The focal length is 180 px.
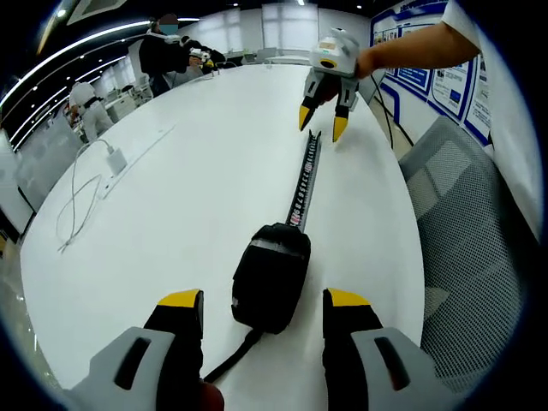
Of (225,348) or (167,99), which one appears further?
(167,99)

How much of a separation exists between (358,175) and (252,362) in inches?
11.88

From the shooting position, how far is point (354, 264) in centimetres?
18.4

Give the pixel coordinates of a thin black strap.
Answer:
(230, 364)

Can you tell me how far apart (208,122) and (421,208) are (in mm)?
533

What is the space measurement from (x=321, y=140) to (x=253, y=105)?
0.901 feet

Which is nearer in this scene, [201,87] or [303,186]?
[303,186]

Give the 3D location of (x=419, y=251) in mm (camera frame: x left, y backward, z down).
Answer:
(-209, -183, 60)

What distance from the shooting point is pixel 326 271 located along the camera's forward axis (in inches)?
7.16

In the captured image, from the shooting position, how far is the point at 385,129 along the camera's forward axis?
200.0cm

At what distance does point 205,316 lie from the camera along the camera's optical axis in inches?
6.02

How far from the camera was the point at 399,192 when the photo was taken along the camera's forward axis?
0.25m

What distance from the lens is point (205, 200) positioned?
249mm

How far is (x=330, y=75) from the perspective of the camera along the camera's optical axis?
255mm

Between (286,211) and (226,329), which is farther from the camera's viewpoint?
(286,211)

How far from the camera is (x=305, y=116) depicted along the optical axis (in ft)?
0.99

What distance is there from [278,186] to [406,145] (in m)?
2.50

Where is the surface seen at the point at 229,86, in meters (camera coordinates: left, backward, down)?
(0.185, -0.705, -0.572)
